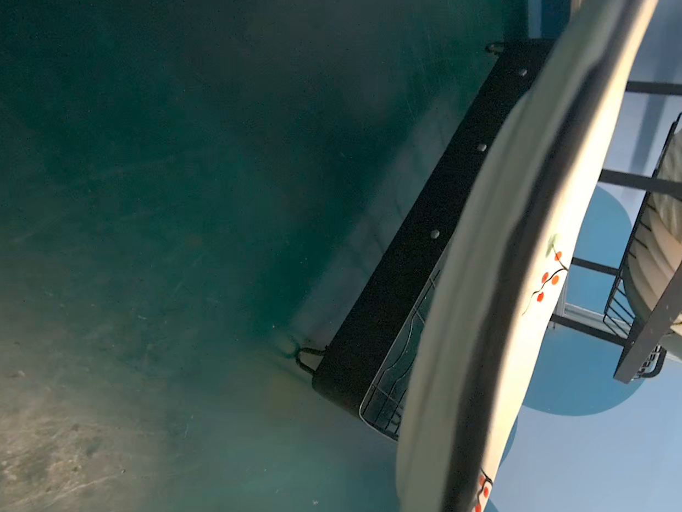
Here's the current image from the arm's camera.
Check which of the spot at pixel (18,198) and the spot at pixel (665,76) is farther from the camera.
The spot at pixel (665,76).

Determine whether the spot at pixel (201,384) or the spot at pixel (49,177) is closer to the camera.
The spot at pixel (49,177).

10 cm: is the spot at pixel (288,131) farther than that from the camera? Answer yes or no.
Yes.

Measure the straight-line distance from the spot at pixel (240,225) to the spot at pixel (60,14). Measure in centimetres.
11 cm.

